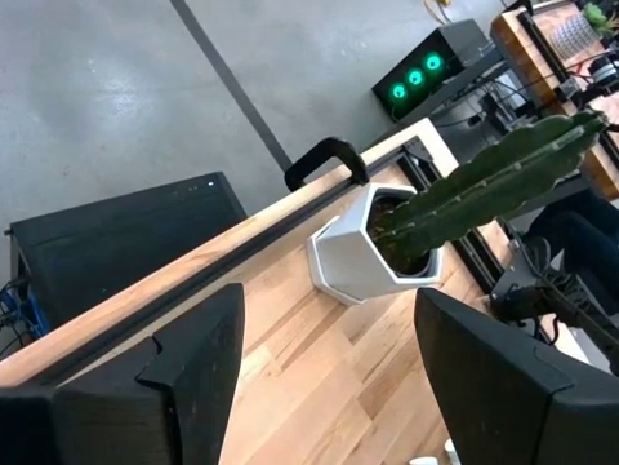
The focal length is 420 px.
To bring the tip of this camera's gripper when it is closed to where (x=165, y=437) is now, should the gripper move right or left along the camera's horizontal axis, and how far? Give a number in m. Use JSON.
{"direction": "left", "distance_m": 0.028}

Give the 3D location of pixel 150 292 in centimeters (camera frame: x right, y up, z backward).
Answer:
(-17.4, -6.5, -45.0)

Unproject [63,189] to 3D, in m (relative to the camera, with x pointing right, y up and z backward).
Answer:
(-0.747, 0.131, -1.243)

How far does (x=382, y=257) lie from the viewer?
1.671 feet

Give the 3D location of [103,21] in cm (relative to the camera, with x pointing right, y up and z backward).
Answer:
(-77.9, 79.8, -155.4)

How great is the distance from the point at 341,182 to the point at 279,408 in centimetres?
34.8

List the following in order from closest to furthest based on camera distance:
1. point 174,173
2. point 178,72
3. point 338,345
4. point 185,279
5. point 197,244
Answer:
point 185,279, point 338,345, point 197,244, point 174,173, point 178,72

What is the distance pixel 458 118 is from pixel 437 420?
6.920ft

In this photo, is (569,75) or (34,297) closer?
(34,297)

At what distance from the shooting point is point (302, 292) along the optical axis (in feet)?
1.88

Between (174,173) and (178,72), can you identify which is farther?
(178,72)

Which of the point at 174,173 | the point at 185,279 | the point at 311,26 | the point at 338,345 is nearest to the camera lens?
the point at 185,279

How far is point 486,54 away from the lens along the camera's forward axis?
1581 millimetres

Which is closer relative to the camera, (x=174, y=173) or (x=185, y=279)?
(x=185, y=279)

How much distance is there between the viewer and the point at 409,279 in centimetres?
49.1

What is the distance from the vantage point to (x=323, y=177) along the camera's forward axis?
2.171 feet

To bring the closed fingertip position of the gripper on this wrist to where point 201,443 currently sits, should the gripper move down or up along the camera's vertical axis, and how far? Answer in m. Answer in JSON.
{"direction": "down", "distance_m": 0.018}

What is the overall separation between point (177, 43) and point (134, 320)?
5.196ft

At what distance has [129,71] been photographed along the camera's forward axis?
1529mm

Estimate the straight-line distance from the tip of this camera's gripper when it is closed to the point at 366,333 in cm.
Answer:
52.1

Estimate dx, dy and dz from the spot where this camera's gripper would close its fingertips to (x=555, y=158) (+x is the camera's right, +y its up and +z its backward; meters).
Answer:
(0.211, 0.086, -0.265)

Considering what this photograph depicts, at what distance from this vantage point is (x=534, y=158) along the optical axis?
1.247 ft

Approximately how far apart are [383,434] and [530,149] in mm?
405

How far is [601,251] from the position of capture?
1.97 meters

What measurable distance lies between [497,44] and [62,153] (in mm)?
1540

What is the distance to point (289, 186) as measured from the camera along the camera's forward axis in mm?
748

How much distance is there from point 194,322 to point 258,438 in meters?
0.44
